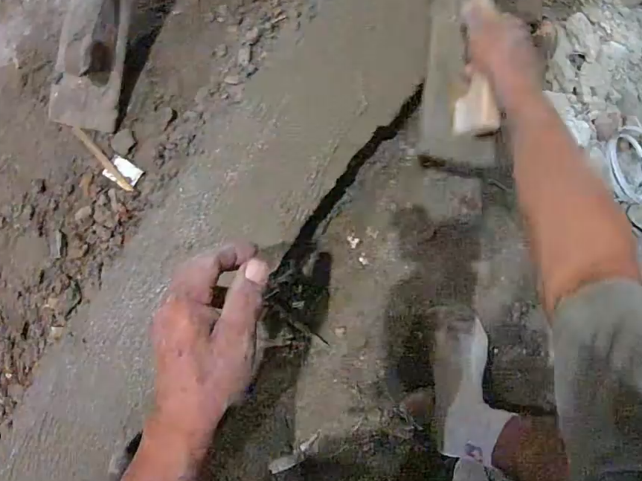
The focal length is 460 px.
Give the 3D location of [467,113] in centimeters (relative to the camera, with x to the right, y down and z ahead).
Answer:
(16.4, -13.9, 47.8)

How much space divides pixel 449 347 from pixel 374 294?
0.422 feet

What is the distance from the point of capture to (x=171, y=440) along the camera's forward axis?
0.841 ft

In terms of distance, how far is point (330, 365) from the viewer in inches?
24.38

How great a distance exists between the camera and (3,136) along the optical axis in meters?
0.53

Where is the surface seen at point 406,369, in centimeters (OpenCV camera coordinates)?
(12.4, 18.7, 63.9)

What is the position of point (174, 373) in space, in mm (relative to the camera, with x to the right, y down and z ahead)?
(-91, 85, 269)

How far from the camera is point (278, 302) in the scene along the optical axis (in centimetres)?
61.0

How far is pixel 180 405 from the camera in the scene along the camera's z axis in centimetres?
26.1

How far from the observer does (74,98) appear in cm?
54.0

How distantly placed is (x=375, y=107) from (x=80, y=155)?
40.7cm

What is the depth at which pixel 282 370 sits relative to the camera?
0.61m

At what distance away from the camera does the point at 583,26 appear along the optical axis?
2.146ft

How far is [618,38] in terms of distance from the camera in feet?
2.35
